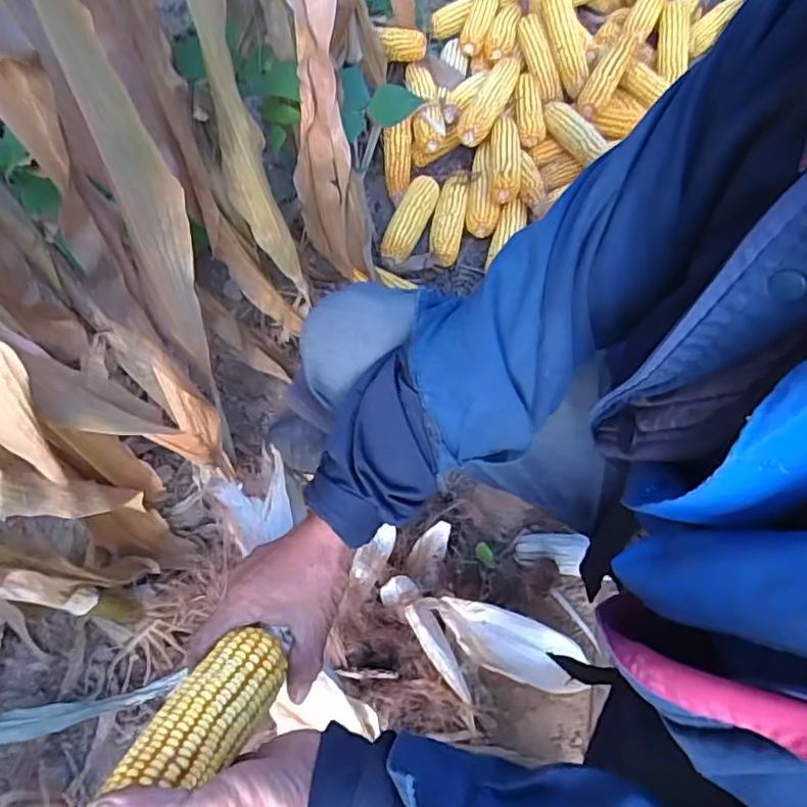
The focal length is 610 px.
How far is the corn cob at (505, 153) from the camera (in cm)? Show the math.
Opposite edges: (505, 112), (505, 204)
Actual size ≈ 16.4 cm
Size in pixels = 204 − 112 = 92 px
Distance from the camera = focal length × actual size ÷ size in pixels = 610 × 16.4 ÷ 92 = 108.7 cm
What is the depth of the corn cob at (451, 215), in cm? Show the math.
Opposite edges: (458, 174), (441, 267)
Actual size ≈ 17.0 cm
Size in pixels = √((458 − 441)² + (267 − 174)²) = 95 px
Distance from the camera = focal length × actual size ÷ size in pixels = 610 × 17.0 ÷ 95 = 109.2 cm
